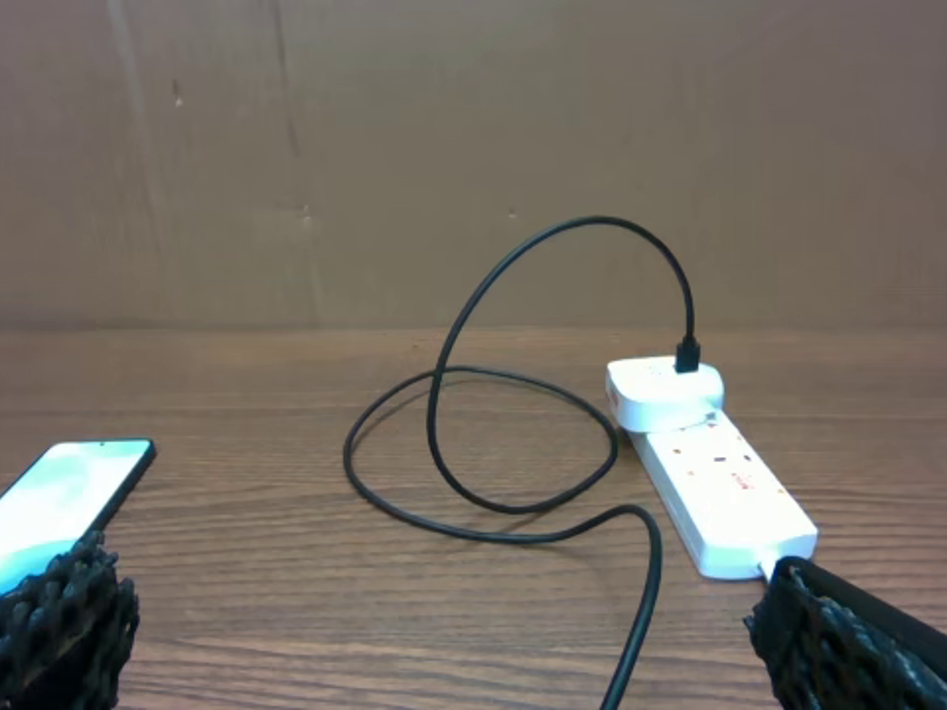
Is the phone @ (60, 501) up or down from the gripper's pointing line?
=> down
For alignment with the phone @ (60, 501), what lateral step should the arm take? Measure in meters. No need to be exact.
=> 0.25 m left
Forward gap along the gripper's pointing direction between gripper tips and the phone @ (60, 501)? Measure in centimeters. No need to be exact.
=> 25 cm
